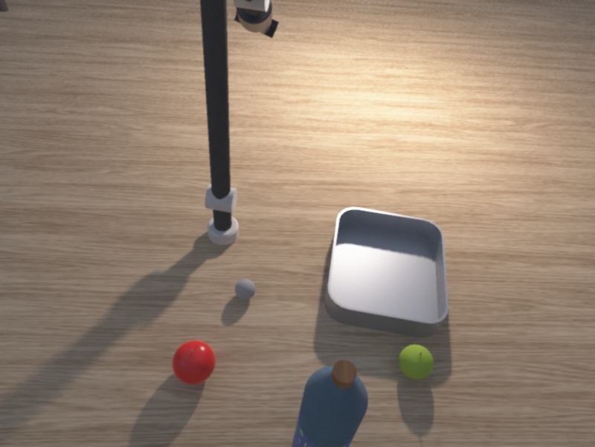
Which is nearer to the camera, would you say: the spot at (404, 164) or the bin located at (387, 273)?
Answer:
The bin located at (387, 273)
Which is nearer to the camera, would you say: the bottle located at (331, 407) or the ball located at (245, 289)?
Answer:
The bottle
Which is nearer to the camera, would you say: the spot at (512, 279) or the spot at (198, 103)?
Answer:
The spot at (512, 279)
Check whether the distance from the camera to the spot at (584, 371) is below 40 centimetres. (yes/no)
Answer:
No
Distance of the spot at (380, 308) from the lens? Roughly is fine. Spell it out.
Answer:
One hundred two centimetres
